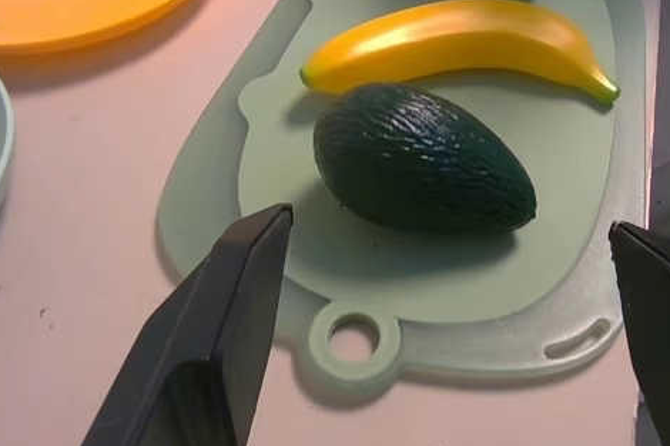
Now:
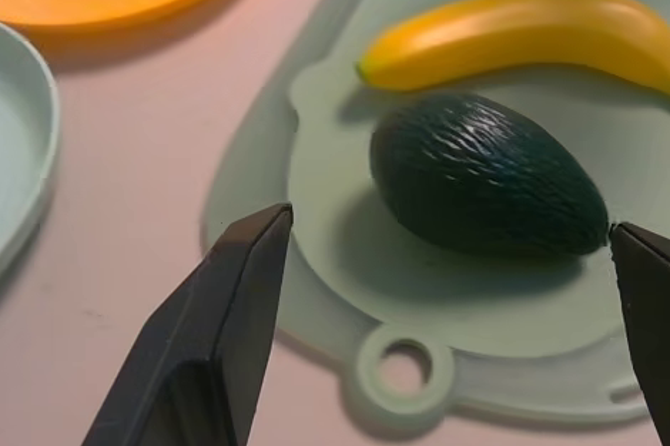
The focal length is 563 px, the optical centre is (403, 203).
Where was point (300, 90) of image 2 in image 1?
[248, 99]
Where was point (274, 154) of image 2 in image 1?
[225, 156]
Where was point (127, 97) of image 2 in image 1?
[80, 111]
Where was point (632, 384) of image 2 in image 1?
[567, 342]
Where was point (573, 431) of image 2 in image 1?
[513, 385]
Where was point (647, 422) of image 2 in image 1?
[580, 373]
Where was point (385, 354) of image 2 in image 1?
[335, 328]
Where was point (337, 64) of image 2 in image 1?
[282, 75]
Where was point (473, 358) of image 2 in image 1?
[418, 326]
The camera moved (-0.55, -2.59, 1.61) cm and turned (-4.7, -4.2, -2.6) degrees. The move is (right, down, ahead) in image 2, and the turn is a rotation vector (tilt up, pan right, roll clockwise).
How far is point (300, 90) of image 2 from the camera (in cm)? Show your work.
Match in image 1: (248, 99)
Lens distortion: small
Without the rotation = (248, 99) rotated by (4.7, 4.2, 2.6) degrees = (295, 47)
Shift in y = 47 − 90 = -43 px
Pixels from centre = 47 − 203 = -156 px
Depth = (focal length × move down − pixels from centre × move ahead) / shift = (563 × (-2.59) − (-156) × 1.61) / (-43) = (-1458.17 − (-251.16)) / (-43) = -1207.01 / (-43) = 28.1 cm
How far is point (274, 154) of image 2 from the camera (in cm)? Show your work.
Match in image 1: (225, 156)
Lens distortion: small
Without the rotation = (225, 156) rotated by (4.7, 4.2, 2.6) degrees = (271, 103)
Shift in y = 103 − 154 = -51 px
Pixels from centre = 103 − 203 = -100 px
Depth = (focal length × move down − pixels from centre × move ahead) / shift = (563 × (-2.59) − (-100) × 1.61) / (-51) = (-1458.17 − (-161)) / (-51) = -1297.17 / (-51) = 25.4 cm
